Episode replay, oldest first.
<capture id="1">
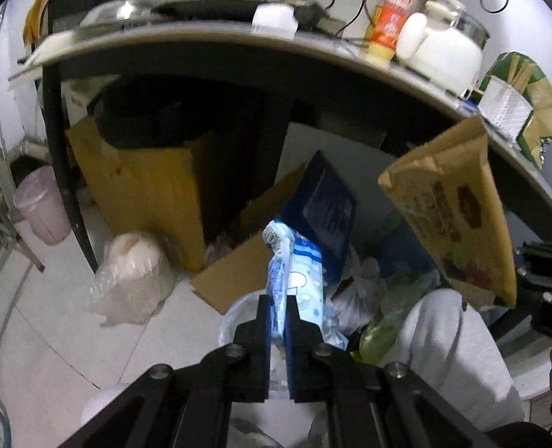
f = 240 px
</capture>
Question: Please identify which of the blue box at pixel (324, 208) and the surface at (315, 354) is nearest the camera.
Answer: surface at (315, 354)

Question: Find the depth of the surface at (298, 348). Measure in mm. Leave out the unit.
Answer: 79

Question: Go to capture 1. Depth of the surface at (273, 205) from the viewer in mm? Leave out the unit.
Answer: 689

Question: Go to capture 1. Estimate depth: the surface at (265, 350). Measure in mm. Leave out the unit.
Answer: 78

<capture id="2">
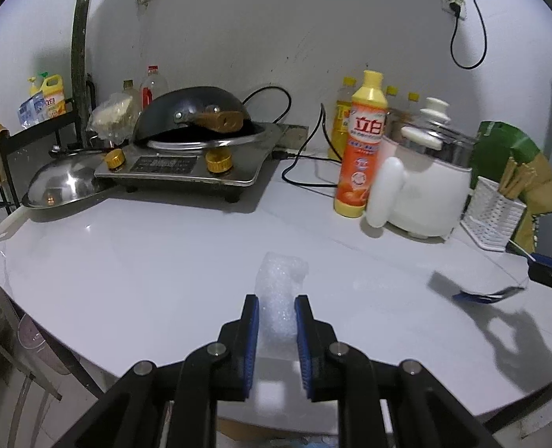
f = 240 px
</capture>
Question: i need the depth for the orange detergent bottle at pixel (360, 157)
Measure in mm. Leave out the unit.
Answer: 331

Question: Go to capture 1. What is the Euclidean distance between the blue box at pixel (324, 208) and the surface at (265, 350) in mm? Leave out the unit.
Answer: 432

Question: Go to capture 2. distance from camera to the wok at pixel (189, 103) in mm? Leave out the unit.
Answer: 436

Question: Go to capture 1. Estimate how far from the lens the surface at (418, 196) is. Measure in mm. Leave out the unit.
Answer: 90

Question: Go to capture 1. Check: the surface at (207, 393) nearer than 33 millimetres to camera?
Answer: No.

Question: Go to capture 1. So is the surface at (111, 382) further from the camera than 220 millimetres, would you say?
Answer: Yes.

